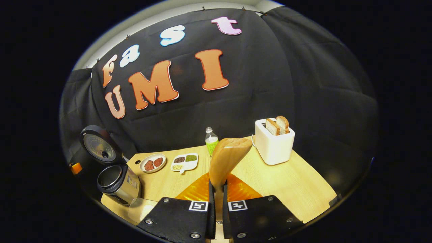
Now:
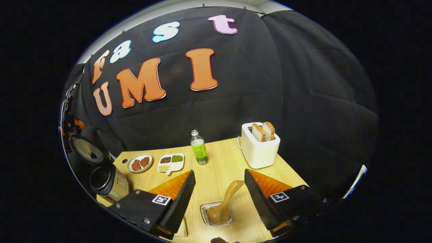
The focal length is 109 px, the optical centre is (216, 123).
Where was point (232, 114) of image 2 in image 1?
[245, 112]
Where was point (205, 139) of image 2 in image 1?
[219, 137]
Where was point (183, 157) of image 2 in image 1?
[197, 156]
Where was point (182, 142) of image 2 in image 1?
[196, 142]
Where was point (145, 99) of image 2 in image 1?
[158, 101]
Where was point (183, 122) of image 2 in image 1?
[196, 122]
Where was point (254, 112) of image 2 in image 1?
[266, 109]
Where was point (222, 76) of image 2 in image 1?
[232, 75]
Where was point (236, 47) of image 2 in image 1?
[242, 46]
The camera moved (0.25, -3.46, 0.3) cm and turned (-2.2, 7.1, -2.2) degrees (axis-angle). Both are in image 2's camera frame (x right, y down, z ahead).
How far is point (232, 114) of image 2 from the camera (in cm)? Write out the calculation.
Same point in image 1: (245, 112)
Lens distortion: small
Corrected for the turn = (245, 112) rotated by (2.2, -7.1, 2.2) degrees = (231, 109)
Shift in y = 109 - 114 = -5 px, too small to triangulate
Depth by eye ≈ 69.7 cm
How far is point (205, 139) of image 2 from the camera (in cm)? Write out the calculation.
Same point in image 1: (219, 137)
Lens distortion: small
Corrected for the turn = (219, 137) rotated by (2.2, -7.1, 2.2) degrees = (205, 133)
Shift in y = 133 - 139 = -6 px, too small to triangulate
Depth by eye ≈ 74.3 cm
